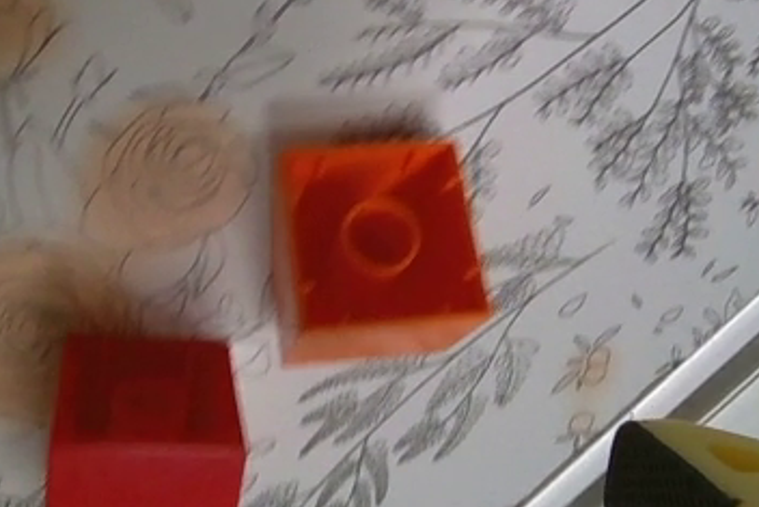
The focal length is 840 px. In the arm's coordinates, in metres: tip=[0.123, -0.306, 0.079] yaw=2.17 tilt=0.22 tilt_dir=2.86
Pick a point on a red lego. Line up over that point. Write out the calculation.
Red lego: at (139, 480)
Going straight down, the gripper lands at: (233, 231)
Error right in the picture ≈ -0.019 m
Error up in the picture ≈ -0.028 m
Picture right, in the arm's axes = (cos(yaw), sin(yaw)) = (cos(2.17), sin(2.17)) = (-0.564, 0.826)
Picture up, in the arm's axes = (-sin(yaw), cos(yaw)) = (-0.826, -0.564)
Move = error right · picture right + error up · picture up = -0.019 · (-0.564, 0.826) + (-0.028) · (-0.826, -0.564) = (0.034, 0.000) m
Target = tip + move = (0.123, -0.306) + (0.034, 0.000) = (0.157, -0.306) m
Distance to move = √(0.034² + 0.000²) = 0.034 m
Already lined up (within 0.02 m)? 0.034 ≥ 0.02, so no
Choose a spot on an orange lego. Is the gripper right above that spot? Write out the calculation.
Orange lego: at (378, 247)
Going straight down, the gripper lands at: (233, 231)
Error right in the picture ≈ 0.022 m
Error up in the picture ≈ 0.004 m
Picture right, in the arm's axes = (cos(yaw), sin(yaw)) = (cos(2.17), sin(2.17)) = (-0.564, 0.826)
Picture up, in the arm's axes = (-sin(yaw), cos(yaw)) = (-0.826, -0.564)
Move = error right · picture right + error up · picture up = 0.022 · (-0.564, 0.826) + 0.004 · (-0.826, -0.564) = (-0.016, 0.016) m
Target = tip + move = (0.123, -0.306) + (-0.016, 0.016) = (0.107, -0.290) m
Distance to move = √((-0.016)² + 0.016²) = 0.023 m
Lined up (within 0.02 m)? 0.023 ≥ 0.02, so no
